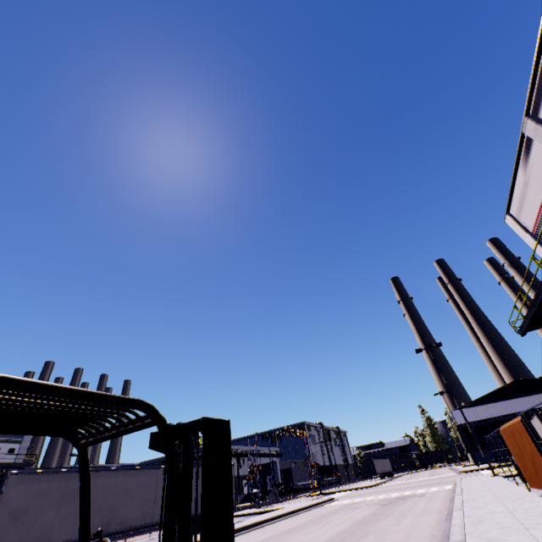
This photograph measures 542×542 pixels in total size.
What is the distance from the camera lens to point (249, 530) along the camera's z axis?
15.4 meters

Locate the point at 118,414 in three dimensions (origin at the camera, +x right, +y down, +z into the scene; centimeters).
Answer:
(-96, 91, 172)

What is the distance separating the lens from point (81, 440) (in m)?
1.98

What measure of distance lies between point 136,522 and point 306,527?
9.08m

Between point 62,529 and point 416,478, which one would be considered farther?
point 416,478

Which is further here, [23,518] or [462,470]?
[462,470]

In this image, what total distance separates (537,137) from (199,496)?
29.4 m

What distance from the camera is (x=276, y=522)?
680 inches

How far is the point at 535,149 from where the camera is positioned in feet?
49.1

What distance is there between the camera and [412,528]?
30.9 ft

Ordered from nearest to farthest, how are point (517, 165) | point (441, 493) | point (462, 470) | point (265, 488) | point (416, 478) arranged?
point (517, 165) < point (441, 493) < point (462, 470) < point (416, 478) < point (265, 488)

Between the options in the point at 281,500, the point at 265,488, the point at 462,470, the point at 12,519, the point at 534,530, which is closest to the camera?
the point at 534,530

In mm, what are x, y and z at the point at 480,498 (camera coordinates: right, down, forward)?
(8598, 9328, 11117)

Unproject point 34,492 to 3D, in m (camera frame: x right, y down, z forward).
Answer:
(-10.33, 9.67, 11.83)

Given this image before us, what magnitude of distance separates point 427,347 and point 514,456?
16.9 m

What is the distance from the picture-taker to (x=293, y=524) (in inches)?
599

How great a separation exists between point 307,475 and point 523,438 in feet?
192

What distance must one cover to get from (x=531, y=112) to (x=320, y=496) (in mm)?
46876

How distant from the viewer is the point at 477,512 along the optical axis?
8500 mm

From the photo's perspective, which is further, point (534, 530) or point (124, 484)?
point (124, 484)

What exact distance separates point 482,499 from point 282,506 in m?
21.5

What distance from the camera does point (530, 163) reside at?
15828mm

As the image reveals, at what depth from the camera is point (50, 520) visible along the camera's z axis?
11.9 m
